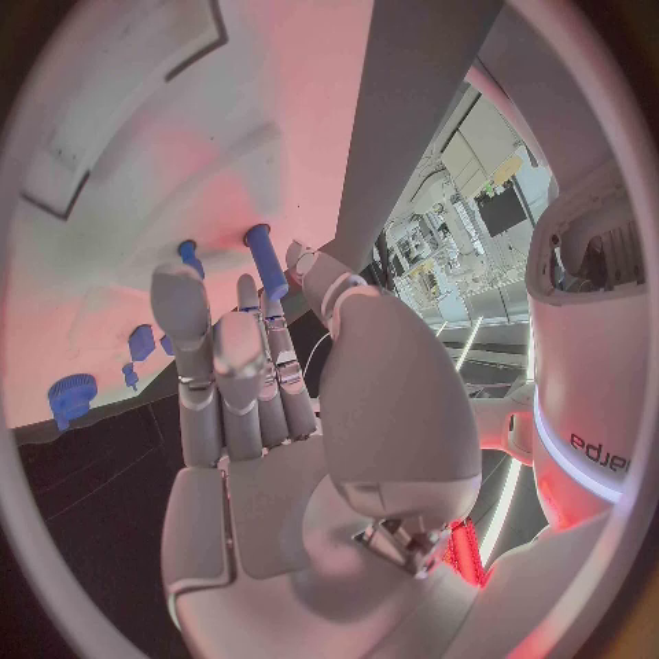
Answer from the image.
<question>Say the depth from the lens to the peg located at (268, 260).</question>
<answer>around 12.1 centimeters</answer>
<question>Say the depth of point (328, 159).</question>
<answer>around 11.1 centimeters</answer>
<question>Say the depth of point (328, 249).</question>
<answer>around 26.6 centimeters</answer>
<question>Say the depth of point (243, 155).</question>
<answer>around 7.1 centimeters</answer>
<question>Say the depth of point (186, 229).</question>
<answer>around 8.2 centimeters</answer>
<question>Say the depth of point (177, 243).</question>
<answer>around 8.5 centimeters</answer>
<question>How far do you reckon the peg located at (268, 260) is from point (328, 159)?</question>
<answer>around 7.2 centimeters</answer>
